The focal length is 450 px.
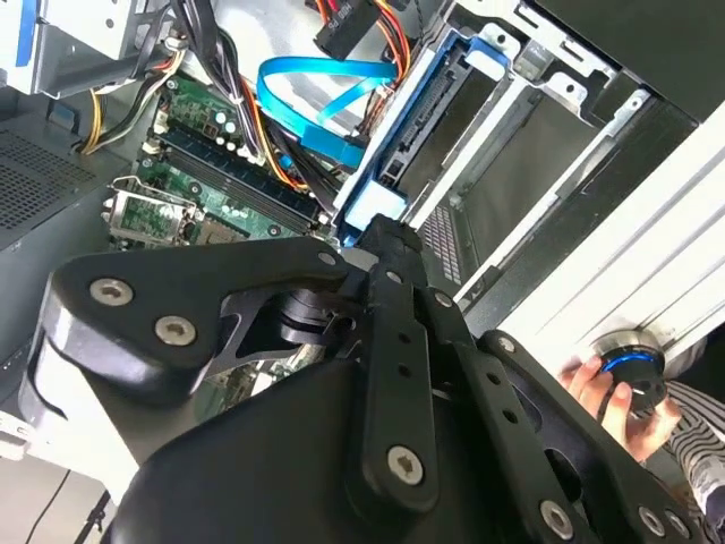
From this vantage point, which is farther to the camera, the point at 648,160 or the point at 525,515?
the point at 648,160

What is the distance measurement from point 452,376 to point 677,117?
0.151 meters

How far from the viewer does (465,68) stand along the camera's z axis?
189mm

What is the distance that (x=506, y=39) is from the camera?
0.578ft

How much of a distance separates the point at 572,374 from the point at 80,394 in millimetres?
495

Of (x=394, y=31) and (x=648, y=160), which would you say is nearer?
(x=648, y=160)

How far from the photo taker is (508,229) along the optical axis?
271 millimetres

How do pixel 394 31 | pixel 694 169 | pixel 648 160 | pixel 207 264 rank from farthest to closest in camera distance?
pixel 694 169 → pixel 394 31 → pixel 648 160 → pixel 207 264

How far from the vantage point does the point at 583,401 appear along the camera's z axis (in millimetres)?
434

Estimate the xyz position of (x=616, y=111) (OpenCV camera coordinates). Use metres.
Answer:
(0.103, -0.064, 0.179)

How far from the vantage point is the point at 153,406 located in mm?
68

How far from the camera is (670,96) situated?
0.168 meters

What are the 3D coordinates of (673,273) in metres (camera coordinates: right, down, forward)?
(0.284, 0.003, 0.403)

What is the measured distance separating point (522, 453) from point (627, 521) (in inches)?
0.92

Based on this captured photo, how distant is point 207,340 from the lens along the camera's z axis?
2.87 inches

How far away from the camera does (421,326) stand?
10.0cm

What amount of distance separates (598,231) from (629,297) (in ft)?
0.269

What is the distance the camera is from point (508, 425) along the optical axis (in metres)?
0.082

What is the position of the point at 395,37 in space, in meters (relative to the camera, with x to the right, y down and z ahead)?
(0.018, -0.121, 0.232)

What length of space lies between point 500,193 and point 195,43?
0.212 metres

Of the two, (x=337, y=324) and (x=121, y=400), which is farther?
(x=337, y=324)

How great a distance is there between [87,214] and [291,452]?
0.356 m

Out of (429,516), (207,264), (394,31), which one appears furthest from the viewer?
(394,31)
